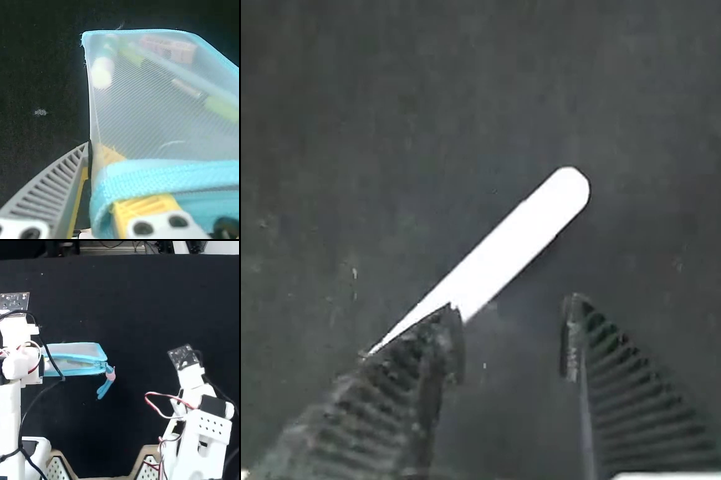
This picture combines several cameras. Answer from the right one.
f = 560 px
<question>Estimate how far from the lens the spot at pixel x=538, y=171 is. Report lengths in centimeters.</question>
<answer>16.6 cm.</answer>
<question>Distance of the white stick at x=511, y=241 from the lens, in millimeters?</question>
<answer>167 mm.</answer>
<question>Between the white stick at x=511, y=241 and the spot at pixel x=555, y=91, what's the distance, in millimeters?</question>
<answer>45 mm.</answer>
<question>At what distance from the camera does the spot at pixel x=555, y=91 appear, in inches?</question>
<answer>6.4 in.</answer>
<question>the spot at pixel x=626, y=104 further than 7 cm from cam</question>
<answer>Yes.</answer>
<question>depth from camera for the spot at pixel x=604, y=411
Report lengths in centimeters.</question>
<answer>9.6 cm.</answer>
